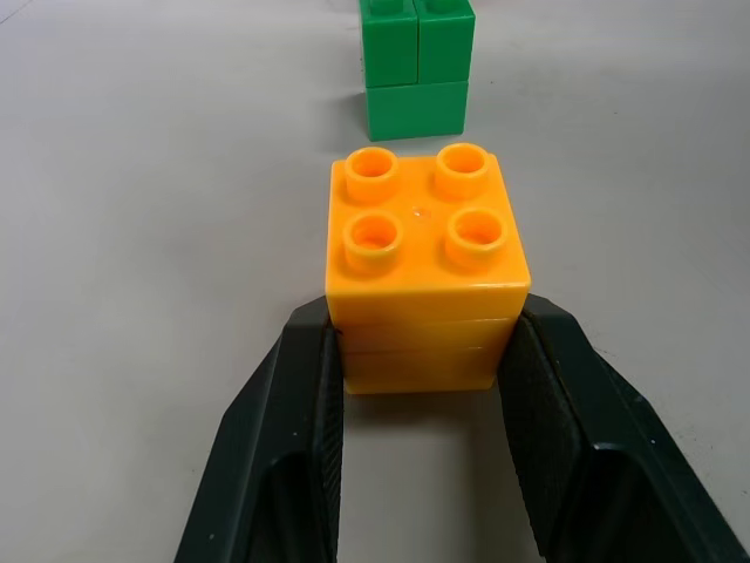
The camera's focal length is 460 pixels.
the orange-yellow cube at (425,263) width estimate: 3.3 cm.
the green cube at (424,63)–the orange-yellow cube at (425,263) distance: 9.1 cm.
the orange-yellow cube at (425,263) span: 4.7 cm.
